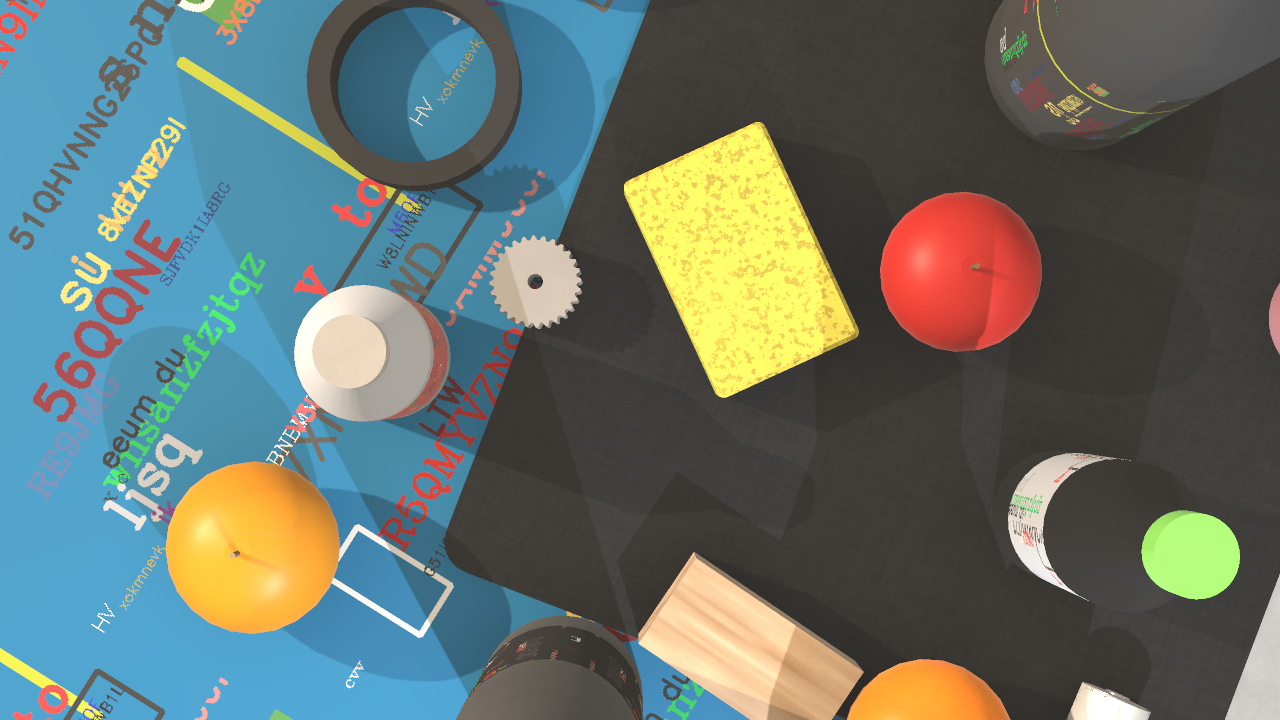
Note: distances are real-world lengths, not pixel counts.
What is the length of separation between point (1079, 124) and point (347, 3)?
0.33 m

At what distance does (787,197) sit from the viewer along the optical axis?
2.896 feet

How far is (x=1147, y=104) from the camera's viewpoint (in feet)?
2.53

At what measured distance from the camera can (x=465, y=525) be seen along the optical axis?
3.001 feet

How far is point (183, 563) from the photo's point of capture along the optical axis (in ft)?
2.80

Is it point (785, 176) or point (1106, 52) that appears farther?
point (785, 176)

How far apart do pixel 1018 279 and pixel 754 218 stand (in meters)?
0.12

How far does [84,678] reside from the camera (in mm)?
916

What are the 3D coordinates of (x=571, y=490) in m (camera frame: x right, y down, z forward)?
(-0.032, 0.061, 0.915)

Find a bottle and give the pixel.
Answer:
(371,354)

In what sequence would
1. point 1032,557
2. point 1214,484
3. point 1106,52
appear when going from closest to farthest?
point 1106,52 → point 1032,557 → point 1214,484

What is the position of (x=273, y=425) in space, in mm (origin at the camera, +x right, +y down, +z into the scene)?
(-172, 31, 918)

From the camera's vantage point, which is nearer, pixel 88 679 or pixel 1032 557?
pixel 1032 557

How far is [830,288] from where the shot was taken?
0.88 m

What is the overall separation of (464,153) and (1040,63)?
0.26 metres

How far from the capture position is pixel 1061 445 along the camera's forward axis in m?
0.92

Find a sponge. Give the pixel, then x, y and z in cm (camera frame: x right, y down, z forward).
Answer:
(740,260), at (4.5, -4.5, 88.2)

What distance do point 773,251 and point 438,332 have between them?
0.15m

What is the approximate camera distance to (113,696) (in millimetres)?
916
